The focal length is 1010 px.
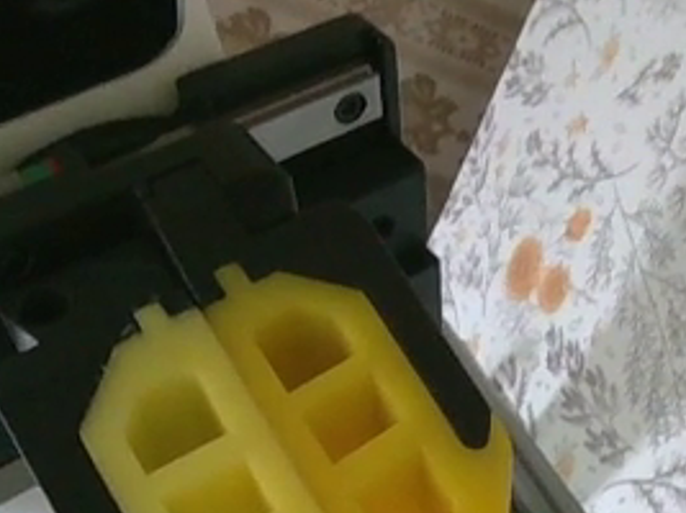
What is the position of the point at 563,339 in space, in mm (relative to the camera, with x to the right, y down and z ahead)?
(121, 46, 538)

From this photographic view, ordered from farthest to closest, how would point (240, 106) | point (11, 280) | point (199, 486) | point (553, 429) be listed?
point (553, 429) > point (240, 106) > point (11, 280) > point (199, 486)

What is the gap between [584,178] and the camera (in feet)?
1.846

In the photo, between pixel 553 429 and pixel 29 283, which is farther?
pixel 553 429

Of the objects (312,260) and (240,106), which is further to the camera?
(240,106)

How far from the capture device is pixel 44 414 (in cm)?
12.5

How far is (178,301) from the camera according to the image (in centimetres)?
13.6

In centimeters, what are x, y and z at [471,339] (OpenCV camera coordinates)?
(8.3, 5.3, 63.8)

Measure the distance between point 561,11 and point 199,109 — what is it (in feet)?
1.742

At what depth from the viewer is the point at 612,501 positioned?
1.512ft

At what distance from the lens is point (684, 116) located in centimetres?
48.9

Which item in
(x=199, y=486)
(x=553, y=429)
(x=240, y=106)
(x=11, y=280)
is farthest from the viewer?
(x=553, y=429)

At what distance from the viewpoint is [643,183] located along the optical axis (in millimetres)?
506

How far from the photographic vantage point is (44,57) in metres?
0.128

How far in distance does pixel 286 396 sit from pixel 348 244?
0.023m

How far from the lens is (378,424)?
0.130 meters

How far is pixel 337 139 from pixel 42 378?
2.63 inches

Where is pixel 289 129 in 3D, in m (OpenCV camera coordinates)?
(-0.008, -0.021, 0.165)

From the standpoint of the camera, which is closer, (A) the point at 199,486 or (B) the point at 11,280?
(A) the point at 199,486

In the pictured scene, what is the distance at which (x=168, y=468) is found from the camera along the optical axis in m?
0.122

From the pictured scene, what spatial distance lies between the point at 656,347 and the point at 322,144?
0.334 metres

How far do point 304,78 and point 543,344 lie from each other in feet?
1.362

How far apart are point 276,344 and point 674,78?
42.9cm
